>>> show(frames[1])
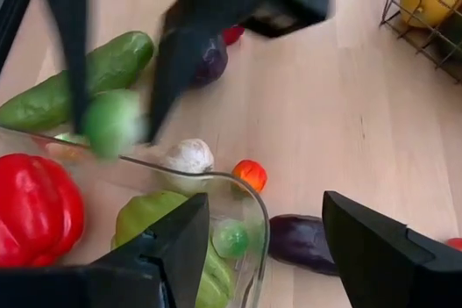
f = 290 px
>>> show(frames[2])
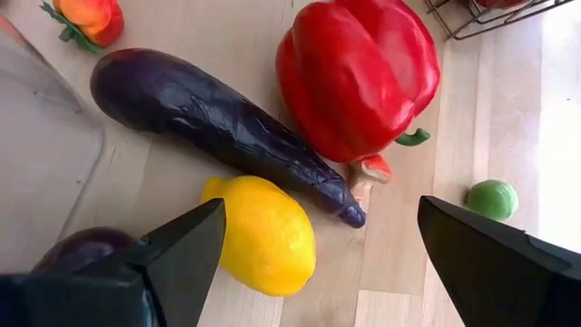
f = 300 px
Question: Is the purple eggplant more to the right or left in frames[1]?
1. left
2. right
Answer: 2

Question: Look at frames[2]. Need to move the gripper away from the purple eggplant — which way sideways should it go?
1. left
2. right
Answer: 2

